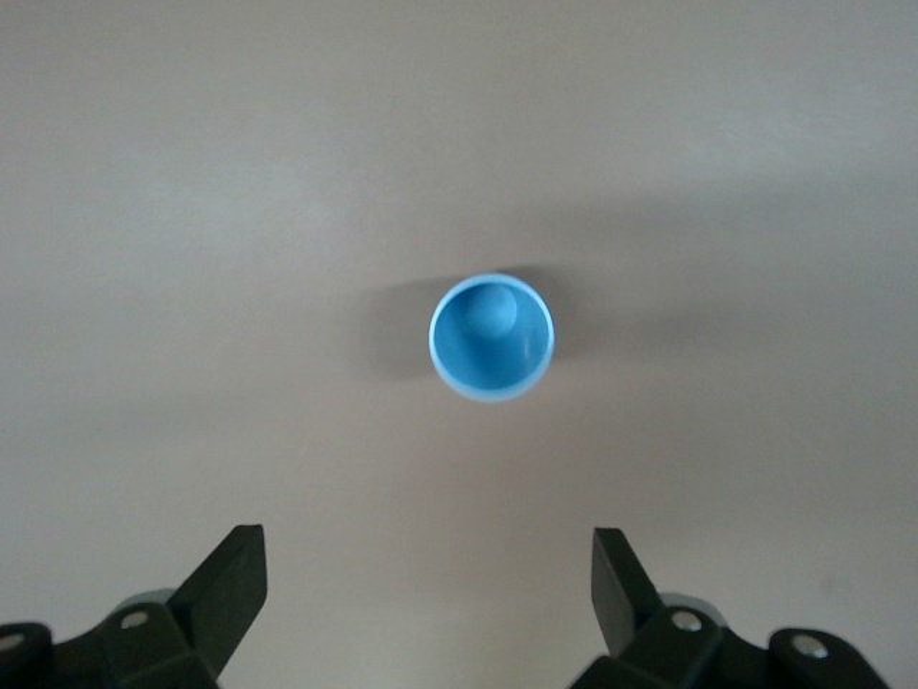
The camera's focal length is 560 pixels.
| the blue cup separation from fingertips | 297 millimeters |
